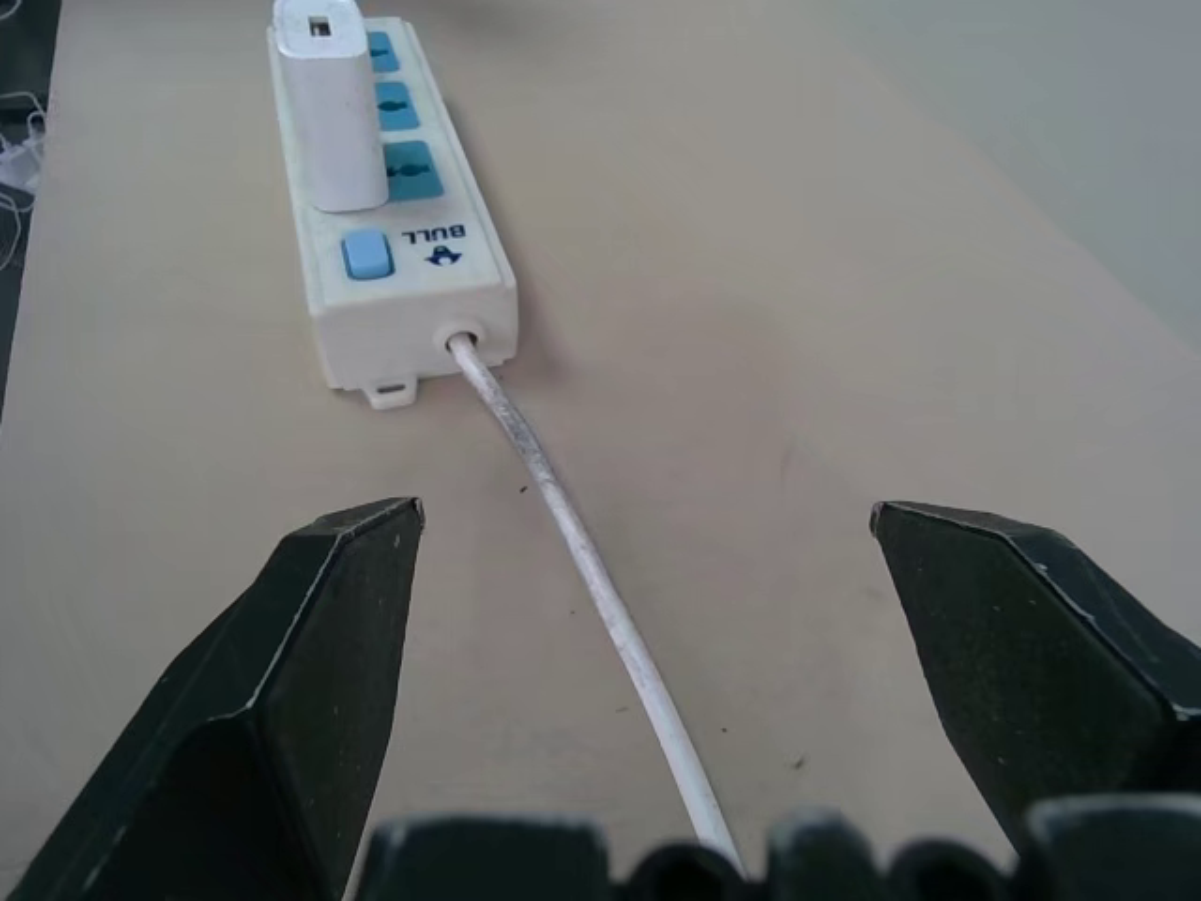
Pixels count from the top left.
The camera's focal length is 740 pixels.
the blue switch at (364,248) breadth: 0.5 inches.
